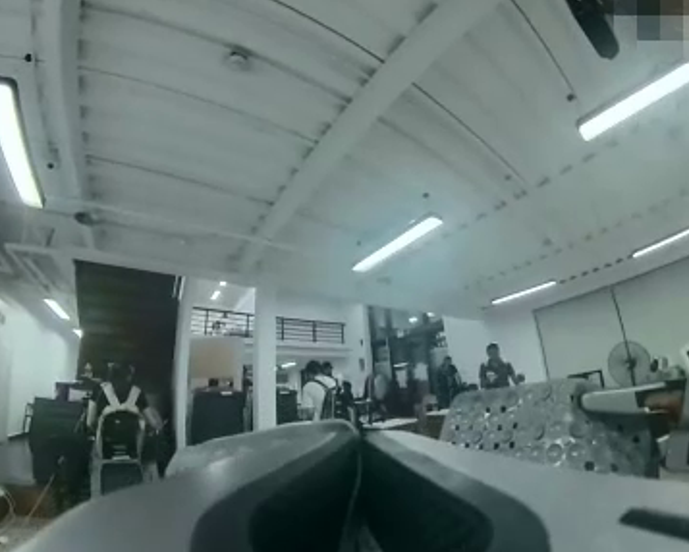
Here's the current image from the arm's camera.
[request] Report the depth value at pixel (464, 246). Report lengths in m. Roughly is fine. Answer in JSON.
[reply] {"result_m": 3.6}
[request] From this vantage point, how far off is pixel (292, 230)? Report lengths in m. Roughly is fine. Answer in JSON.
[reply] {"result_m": 3.1}
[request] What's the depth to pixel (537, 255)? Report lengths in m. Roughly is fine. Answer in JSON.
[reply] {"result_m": 3.9}
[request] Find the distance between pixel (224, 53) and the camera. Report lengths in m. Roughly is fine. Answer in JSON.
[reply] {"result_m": 1.3}
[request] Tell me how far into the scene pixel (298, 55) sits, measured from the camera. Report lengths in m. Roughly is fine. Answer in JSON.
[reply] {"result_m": 1.4}
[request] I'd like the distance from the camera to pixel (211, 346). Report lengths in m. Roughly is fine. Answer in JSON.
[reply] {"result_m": 4.5}
